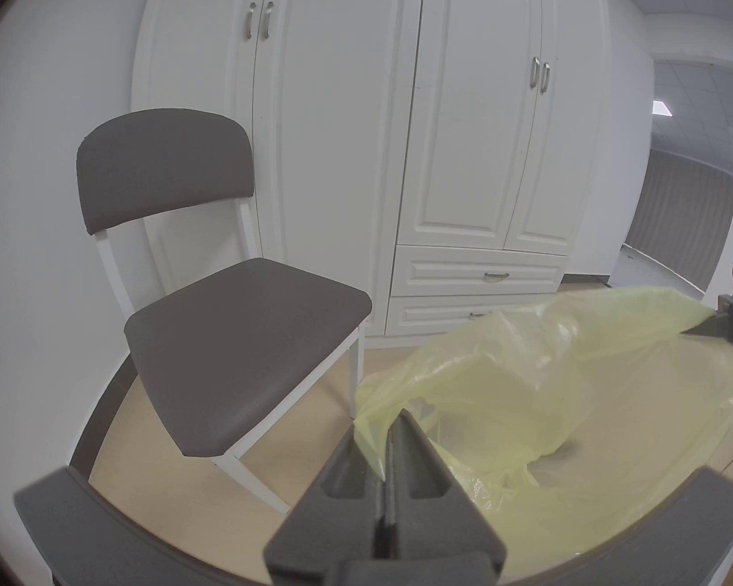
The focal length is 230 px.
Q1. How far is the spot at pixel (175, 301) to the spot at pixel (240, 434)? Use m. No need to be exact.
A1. approximately 0.32 m

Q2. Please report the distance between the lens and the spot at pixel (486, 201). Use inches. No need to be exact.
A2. approximately 25 in

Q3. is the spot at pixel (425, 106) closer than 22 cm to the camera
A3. no

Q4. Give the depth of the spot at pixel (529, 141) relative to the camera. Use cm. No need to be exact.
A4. approximately 54 cm

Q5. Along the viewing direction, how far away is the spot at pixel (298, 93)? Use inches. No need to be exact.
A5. approximately 17 in

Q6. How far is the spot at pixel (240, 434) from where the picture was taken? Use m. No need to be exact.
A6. approximately 0.21 m

